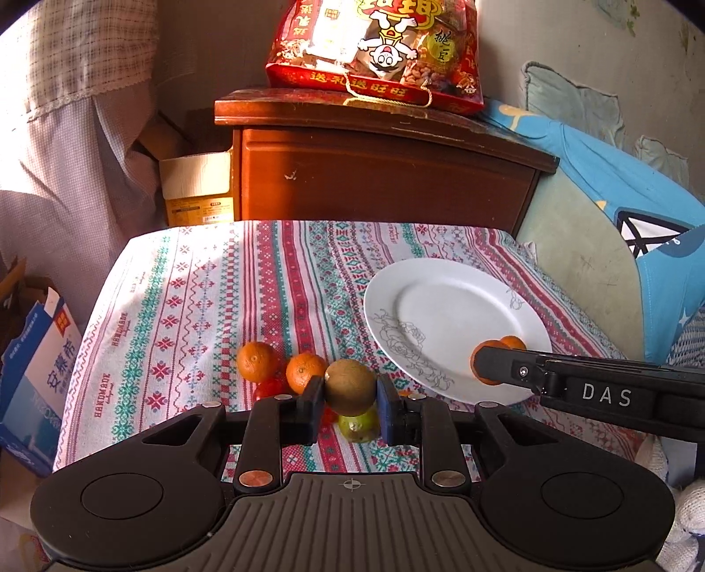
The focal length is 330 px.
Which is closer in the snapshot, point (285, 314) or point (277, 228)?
point (285, 314)

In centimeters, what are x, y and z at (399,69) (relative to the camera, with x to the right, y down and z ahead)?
(8.0, -41.2, 46.8)

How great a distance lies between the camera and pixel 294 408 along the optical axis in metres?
0.108

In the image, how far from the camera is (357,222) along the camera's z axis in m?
0.424

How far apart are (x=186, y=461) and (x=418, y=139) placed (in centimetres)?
40.4

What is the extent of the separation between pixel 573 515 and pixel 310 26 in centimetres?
65.2

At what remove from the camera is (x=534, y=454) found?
2.41 inches

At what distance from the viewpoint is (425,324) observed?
0.317 metres

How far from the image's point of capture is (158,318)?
10.57 inches

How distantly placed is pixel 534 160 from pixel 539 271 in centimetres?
17.0

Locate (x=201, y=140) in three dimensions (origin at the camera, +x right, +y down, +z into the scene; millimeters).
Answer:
(-370, -397, 664)

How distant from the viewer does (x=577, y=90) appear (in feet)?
1.931

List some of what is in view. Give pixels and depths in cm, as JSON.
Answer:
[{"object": "shiny red gift bag", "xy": [379, 48], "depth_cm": 43.4}, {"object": "greenish fruit", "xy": [359, 427], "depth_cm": 20.7}]

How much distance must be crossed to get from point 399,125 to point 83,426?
43.7cm

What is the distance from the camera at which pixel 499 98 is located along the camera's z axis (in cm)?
68.8

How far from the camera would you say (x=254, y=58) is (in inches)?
22.52

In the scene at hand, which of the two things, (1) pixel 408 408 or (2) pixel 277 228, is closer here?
(1) pixel 408 408

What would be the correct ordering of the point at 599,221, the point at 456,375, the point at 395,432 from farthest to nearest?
the point at 599,221
the point at 456,375
the point at 395,432
